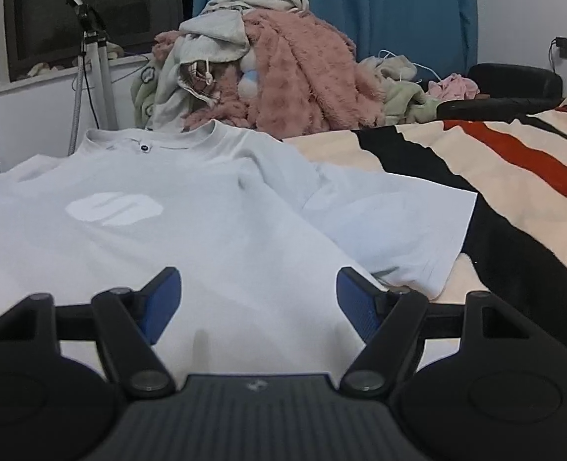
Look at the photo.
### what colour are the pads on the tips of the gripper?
blue

### Which is at less depth: the spot at [84, 39] or the spot at [314, 360]?
the spot at [314, 360]

### From this vantage point, how far off is the spot at [325, 304]?
approx. 0.215 metres

### Identify the one closer to the camera: the spot at [296, 291] or the spot at [52, 226].
the spot at [296, 291]

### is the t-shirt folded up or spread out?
spread out

### I need to know which of the striped bedspread seen at [549, 185] and the white T-shirt seen at [133, 236] is farther from the camera.
the striped bedspread

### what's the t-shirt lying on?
it's lying on the striped bedding.

